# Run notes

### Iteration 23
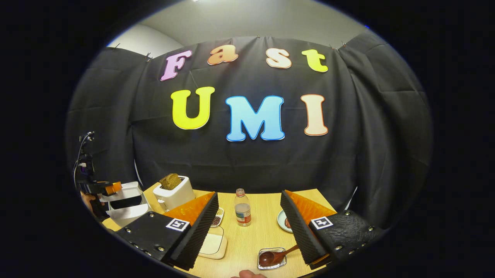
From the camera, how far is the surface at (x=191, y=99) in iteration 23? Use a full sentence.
The range from the camera to the surface at (x=191, y=99) in iteration 23 is 0.756 meters.

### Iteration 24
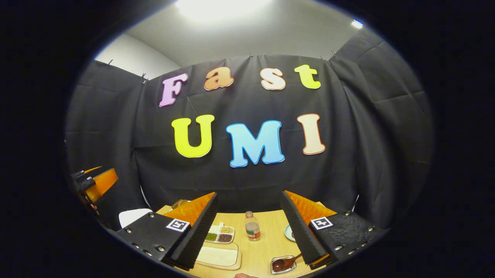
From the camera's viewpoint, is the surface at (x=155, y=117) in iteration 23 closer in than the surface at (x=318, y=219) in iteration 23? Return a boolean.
false
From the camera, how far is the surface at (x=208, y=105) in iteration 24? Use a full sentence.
The depth of the surface at (x=208, y=105) in iteration 24 is 0.850 meters.
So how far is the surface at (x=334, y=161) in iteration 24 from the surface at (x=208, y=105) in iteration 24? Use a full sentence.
Taking depth into account, the surface at (x=334, y=161) in iteration 24 and the surface at (x=208, y=105) in iteration 24 are 1.056 meters apart.
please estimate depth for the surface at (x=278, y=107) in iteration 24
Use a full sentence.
By my estimate, the surface at (x=278, y=107) in iteration 24 is 0.849 meters from the camera.
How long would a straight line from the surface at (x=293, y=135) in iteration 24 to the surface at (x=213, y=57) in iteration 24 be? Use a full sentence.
distance from the surface at (x=293, y=135) in iteration 24 to the surface at (x=213, y=57) in iteration 24 is roughly 2.148 meters
